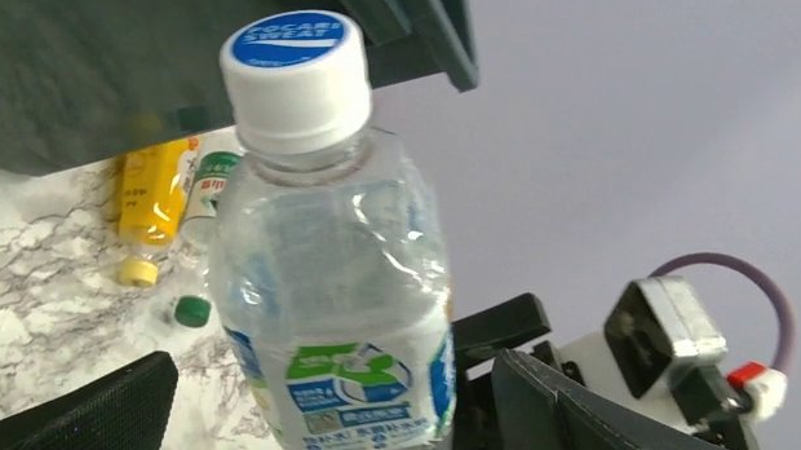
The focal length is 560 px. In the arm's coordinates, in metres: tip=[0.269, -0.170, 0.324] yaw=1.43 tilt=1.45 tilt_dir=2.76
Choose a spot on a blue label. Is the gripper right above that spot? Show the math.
Blue label: at (287, 39)
Where the gripper would land: (331, 361)
Error right in the picture ≈ -0.059 m
Error up in the picture ≈ 0.047 m
Picture right, in the arm's axes = (cos(yaw), sin(yaw)) = (cos(1.43), sin(1.43)) = (0.140, 0.990)
Picture up, in the arm's axes = (-sin(yaw), cos(yaw)) = (-0.990, 0.140)
Move = error right × picture right + error up × picture up = -0.059 × (0.140, 0.990) + 0.047 × (-0.990, 0.140) = (-0.055, -0.052) m
Goal = tip + move = (0.269, -0.170) + (-0.055, -0.052) = (0.214, -0.222) m
Length of the move = √((-0.055)² + (-0.052)²) = 0.076 m
Lined up (within 0.02 m)? 0.076 ≥ 0.02, so no
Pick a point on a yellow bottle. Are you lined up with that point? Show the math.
Yellow bottle: at (150, 188)
Where the gripper would land: (331, 361)
Error right in the picture ≈ 0.165 m, after correcting for the viewing angle (in raw pixels, the point is left of the landing spot)
Error up in the picture ≈ 0.242 m
Picture right, in the arm's axes = (cos(yaw), sin(yaw)) = (cos(1.43), sin(1.43)) = (0.140, 0.990)
Picture up, in the arm's axes = (-sin(yaw), cos(yaw)) = (-0.990, 0.140)
Move = error right × picture right + error up × picture up = 0.165 × (0.140, 0.990) + 0.242 × (-0.990, 0.140) = (-0.216, 0.197) m
Goal = tip + move = (0.269, -0.170) + (-0.216, 0.197) = (0.053, 0.027) m
Length of the move = √((-0.216)² + 0.197²) = 0.292 m
Lined up (within 0.02 m)? 0.292 ≥ 0.02, so no
